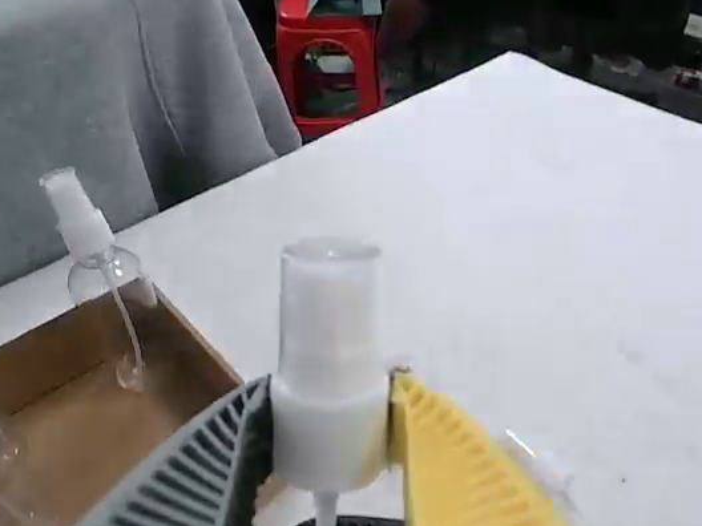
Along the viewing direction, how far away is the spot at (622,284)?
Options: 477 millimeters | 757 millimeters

477 millimeters

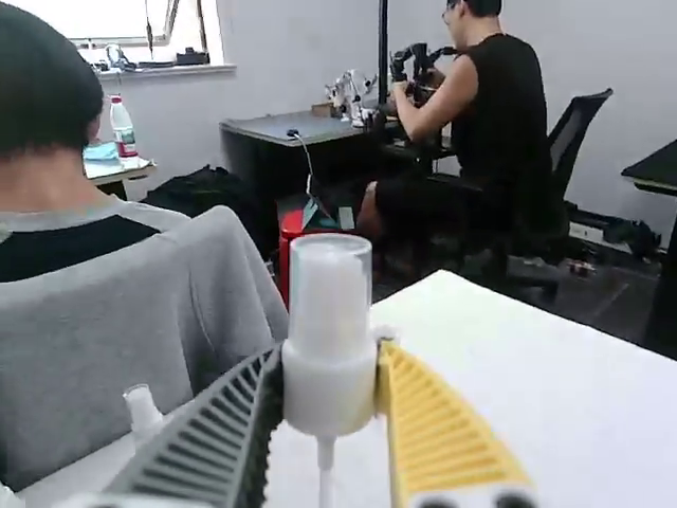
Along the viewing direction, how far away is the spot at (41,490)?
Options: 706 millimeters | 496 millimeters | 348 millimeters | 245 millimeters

496 millimeters

